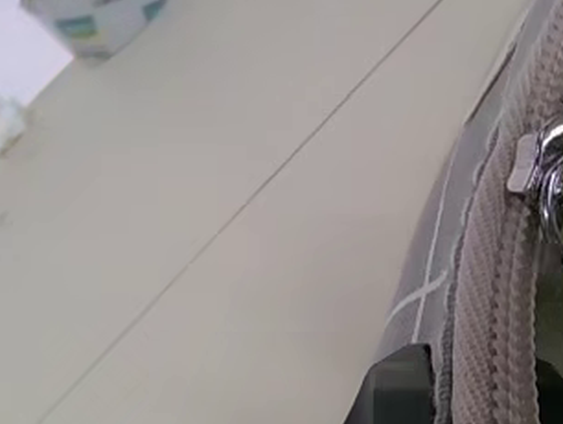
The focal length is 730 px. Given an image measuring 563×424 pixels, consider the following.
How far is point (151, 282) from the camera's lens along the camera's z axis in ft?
1.064

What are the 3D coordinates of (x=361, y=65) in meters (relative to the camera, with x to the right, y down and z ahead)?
(0.036, -0.064, 0.332)

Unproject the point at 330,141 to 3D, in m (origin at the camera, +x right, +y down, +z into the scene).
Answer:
(0.021, -0.029, 0.311)

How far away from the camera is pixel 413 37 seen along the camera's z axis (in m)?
0.322

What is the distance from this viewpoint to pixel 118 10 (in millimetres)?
551

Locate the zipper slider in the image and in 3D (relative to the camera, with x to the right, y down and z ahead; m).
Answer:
[554, 164], at (0.028, -0.005, 0.072)

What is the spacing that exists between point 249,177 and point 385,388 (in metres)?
0.264

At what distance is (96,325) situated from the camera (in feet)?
1.081

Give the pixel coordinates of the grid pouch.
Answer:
[444,255]

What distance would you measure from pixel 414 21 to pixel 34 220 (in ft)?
0.873

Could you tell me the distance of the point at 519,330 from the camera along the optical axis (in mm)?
67

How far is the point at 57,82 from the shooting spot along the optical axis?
2.019 ft

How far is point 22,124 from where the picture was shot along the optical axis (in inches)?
23.18

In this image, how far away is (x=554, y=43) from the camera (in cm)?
7.9
